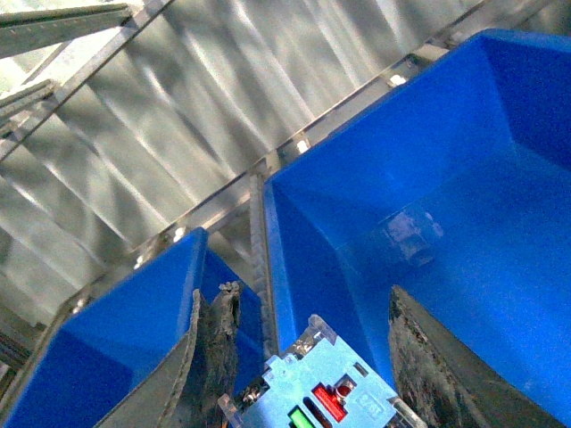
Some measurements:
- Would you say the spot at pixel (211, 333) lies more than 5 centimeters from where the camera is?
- yes
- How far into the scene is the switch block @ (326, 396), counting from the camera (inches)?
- Depth: 3.1 inches.
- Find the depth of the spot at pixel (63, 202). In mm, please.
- 1226 millimeters, roughly.
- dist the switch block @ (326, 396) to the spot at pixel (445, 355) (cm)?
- approx 2.8 centimeters
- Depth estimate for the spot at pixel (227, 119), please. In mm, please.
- Somewhere near 1137 millimeters.
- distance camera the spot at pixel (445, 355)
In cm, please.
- Looks like 7.1 centimeters.
